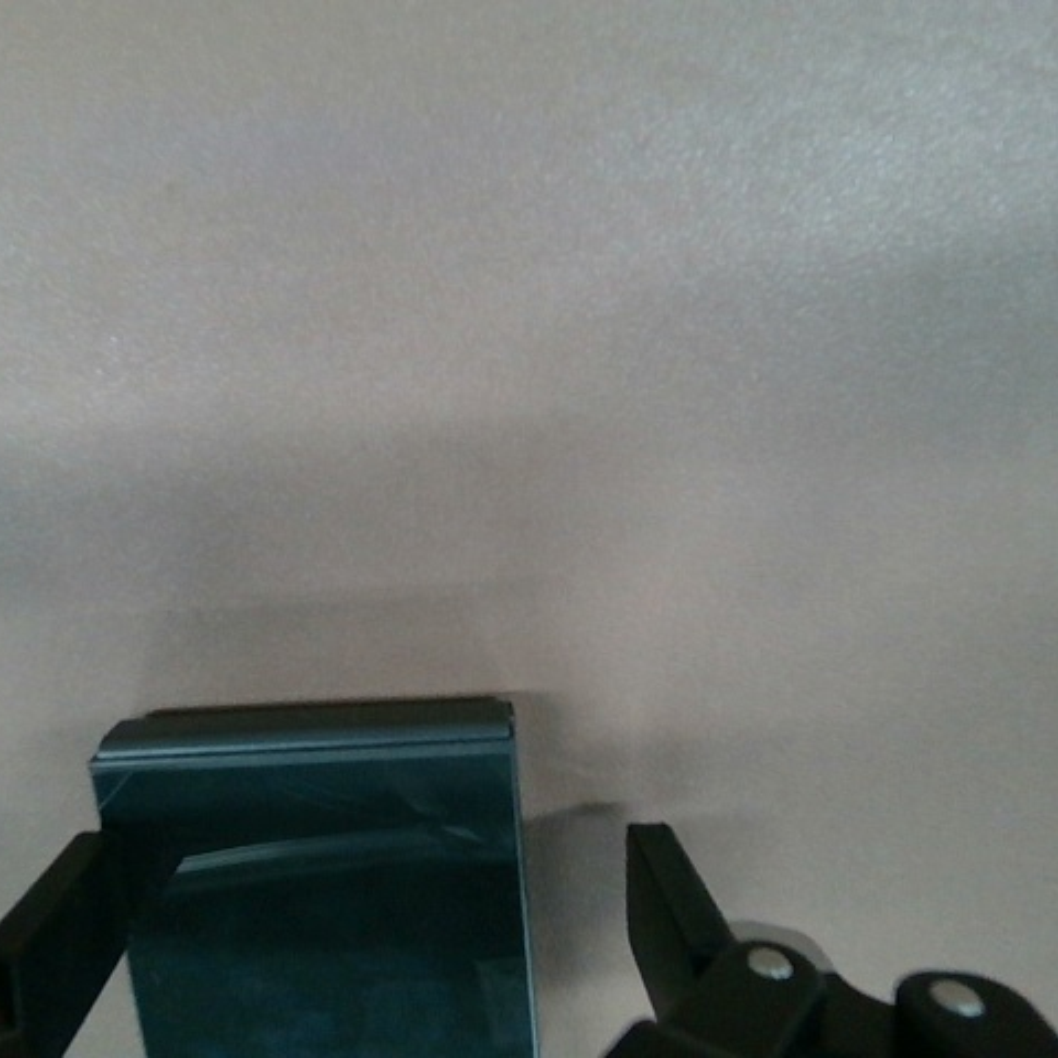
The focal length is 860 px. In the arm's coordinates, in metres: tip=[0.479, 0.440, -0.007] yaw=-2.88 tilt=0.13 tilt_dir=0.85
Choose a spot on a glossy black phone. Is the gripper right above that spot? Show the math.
Glossy black phone: pixel (307, 882)
Spot straight below the gripper: (376, 843)
Gap right in the image ≈ -0.008 m
Gap up in the image ≈ 0.005 m (measured parallel to the ground, though from here the point appears below the landing spot)
Image right, in the arm's axes = (cos(yaw), sin(yaw)) = (cos(-2.88), sin(-2.88)) = (-0.966, -0.259)
Image up, in the arm's axes = (-sin(yaw), cos(yaw)) = (0.259, -0.966)
Move = gap right * image right + gap up * image up = -0.008 * (-0.966, -0.259) + 0.005 * (0.259, -0.966) = (0.009, -0.003) m
New position = tip + move = (0.479, 0.440) + (0.009, -0.003) = (0.488, 0.437) m
Length of the move = sqrt(0.009^2 + (-0.003)^2) = 0.009 m
Lined up (within 0.02 m)? 0.009 < 0.02, so yes
